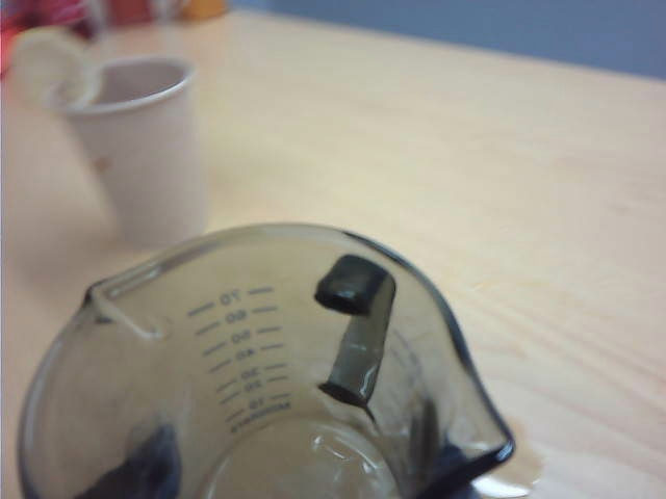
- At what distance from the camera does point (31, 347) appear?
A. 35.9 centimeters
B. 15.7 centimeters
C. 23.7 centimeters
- C
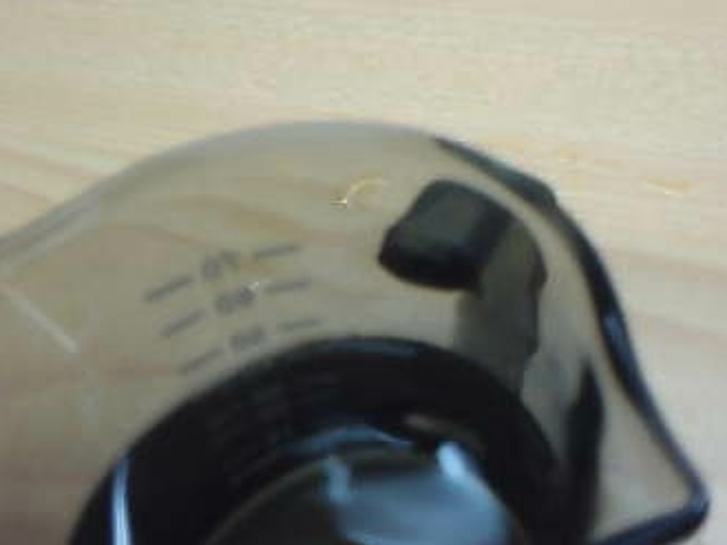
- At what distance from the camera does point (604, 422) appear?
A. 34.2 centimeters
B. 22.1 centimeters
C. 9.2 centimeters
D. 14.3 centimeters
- D
